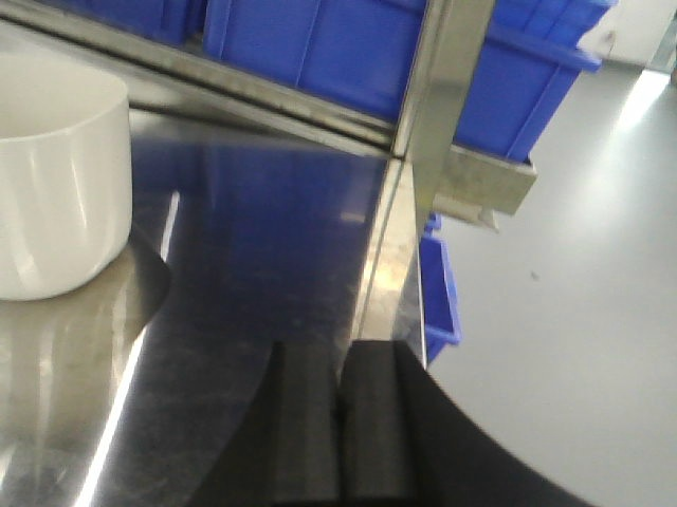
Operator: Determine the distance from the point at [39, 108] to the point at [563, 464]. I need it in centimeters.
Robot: Around 135.3 centimeters, point to point.
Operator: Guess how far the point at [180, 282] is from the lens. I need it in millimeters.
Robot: 373 millimeters from the camera.
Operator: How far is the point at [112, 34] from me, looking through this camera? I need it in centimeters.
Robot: It's about 64.6 centimeters away.
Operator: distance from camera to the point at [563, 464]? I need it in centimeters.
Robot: I'd say 128.3 centimeters.
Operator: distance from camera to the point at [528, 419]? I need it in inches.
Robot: 53.8 inches from the camera.
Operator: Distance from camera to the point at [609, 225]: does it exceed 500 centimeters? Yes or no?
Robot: No
